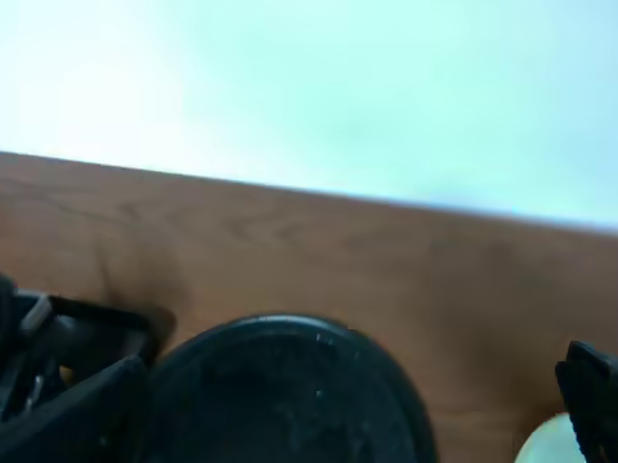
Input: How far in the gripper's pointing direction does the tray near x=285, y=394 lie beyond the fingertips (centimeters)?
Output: Around 30.4 centimeters.
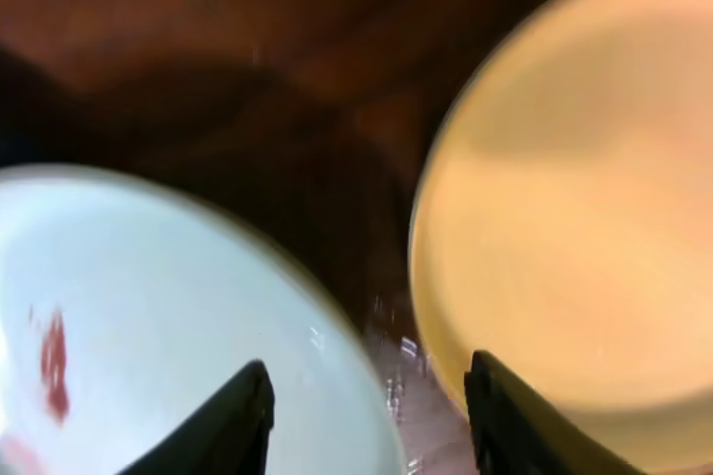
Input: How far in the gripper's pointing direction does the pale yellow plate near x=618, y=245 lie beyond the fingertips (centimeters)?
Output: Around 8.1 centimeters.
